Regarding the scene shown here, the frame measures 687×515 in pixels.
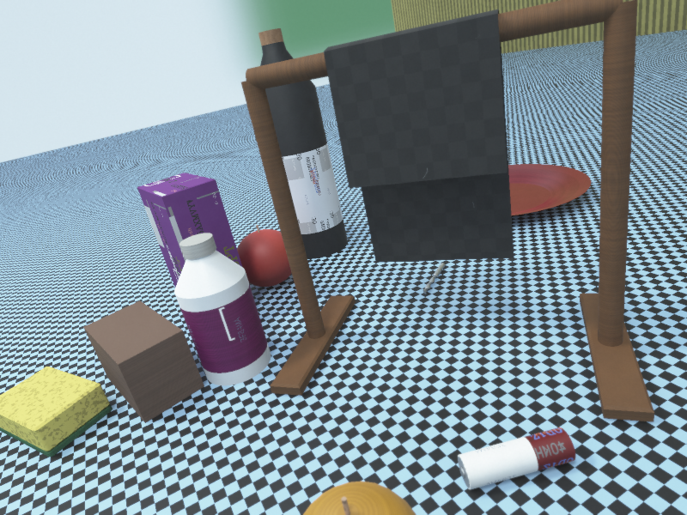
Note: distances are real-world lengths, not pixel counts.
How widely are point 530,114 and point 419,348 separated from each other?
1151mm

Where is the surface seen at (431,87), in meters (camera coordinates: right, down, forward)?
(0.062, -0.121, 0.335)

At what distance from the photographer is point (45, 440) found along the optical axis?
0.404 metres

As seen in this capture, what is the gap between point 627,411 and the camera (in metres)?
0.322

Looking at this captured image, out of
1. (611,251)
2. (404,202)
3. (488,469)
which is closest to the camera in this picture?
(488,469)

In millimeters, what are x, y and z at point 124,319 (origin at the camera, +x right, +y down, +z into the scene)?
(-221, 63, 480)

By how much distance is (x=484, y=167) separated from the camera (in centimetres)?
34.6

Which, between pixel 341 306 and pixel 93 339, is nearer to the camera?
pixel 93 339

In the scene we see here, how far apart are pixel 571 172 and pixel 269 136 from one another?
0.573m

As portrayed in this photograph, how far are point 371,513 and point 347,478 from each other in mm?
106

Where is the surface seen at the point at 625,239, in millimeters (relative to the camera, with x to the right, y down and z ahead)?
(206, -13, 345)

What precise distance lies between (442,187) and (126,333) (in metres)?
0.322

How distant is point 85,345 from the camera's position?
0.590m

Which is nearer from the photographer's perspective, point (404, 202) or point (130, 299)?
point (404, 202)

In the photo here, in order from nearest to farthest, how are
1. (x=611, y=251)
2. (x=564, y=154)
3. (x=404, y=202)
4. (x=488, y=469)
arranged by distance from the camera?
1. (x=488, y=469)
2. (x=611, y=251)
3. (x=404, y=202)
4. (x=564, y=154)

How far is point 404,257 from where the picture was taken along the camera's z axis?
1.423 feet

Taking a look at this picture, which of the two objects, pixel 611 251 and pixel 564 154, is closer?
pixel 611 251

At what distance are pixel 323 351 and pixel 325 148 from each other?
319 millimetres

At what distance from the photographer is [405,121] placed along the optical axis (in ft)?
1.151

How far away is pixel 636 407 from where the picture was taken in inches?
12.61

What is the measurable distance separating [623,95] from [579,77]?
1.819 meters

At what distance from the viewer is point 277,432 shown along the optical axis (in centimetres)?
38.3

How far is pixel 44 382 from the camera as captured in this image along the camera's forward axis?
0.463 metres
